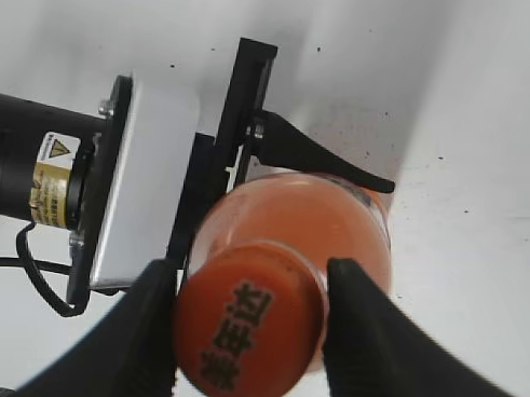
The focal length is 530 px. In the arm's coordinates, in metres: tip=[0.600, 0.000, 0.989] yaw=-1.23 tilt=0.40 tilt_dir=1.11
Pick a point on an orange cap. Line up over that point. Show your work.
Orange cap: pixel (248, 319)
Going straight down, the gripper lands at: (254, 298)
Gap right in the picture ~ 0.005 m
Gap up in the picture ~ 0.003 m
Picture right, in the arm's axes = (cos(yaw), sin(yaw)) = (cos(-1.23), sin(-1.23)) = (0.334, -0.942)
Picture up, in the arm's axes = (-sin(yaw), cos(yaw)) = (0.942, 0.334)
Move = gap right * picture right + gap up * picture up = 0.005 * (0.334, -0.942) + 0.003 * (0.942, 0.334) = (0.004, -0.004) m
Goal = tip + move = (0.600, 0.000) + (0.004, -0.004) = (0.604, -0.004) m
Distance to move = sqrt(0.004**2 + (-0.004)**2) = 0.006 m
Lined up already (within 0.02 m)? 0.006 < 0.02, so yes
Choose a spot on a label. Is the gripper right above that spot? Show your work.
Label: pixel (58, 148)
Going straight down, the gripper lands at: (254, 298)
Gap right in the picture ~ -0.109 m
Gap up in the picture ~ 0.026 m
Picture right, in the arm's axes = (cos(yaw), sin(yaw)) = (cos(-1.23), sin(-1.23)) = (0.334, -0.942)
Picture up, in the arm's axes = (-sin(yaw), cos(yaw)) = (0.942, 0.334)
Move = gap right * picture right + gap up * picture up = -0.109 * (0.334, -0.942) + 0.026 * (0.942, 0.334) = (-0.012, 0.111) m
Goal = tip + move = (0.600, 0.000) + (-0.012, 0.111) = (0.588, 0.111) m
Distance to move = sqrt((-0.012)**2 + 0.111**2) = 0.112 m
Lined up (within 0.02 m)? 0.112 >= 0.02, so no
